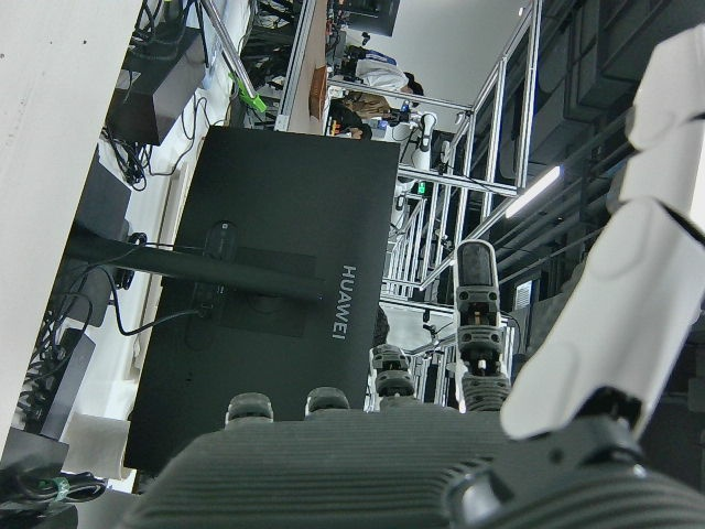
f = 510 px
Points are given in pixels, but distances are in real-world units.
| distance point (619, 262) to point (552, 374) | 2.3cm. |
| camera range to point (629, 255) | 8.9cm. |
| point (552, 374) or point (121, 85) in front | Point (552, 374). |
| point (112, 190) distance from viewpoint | 65.5cm. |
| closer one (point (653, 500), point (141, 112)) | Point (653, 500). |
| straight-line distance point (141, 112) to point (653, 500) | 71.8cm. |
